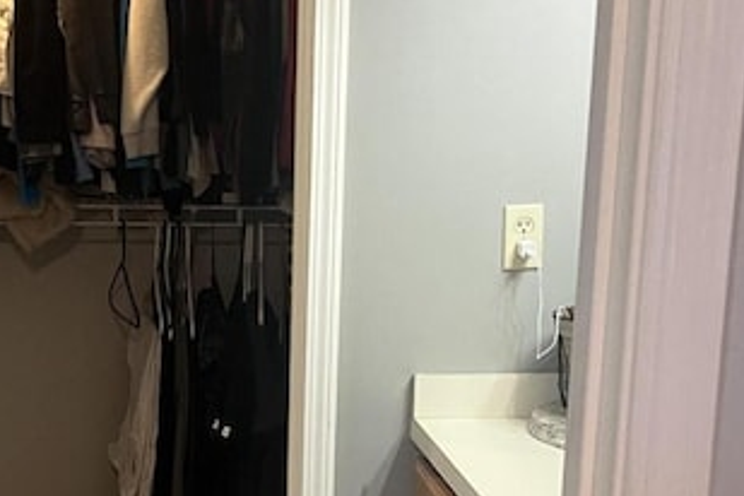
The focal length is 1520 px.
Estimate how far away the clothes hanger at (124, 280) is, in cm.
431.6
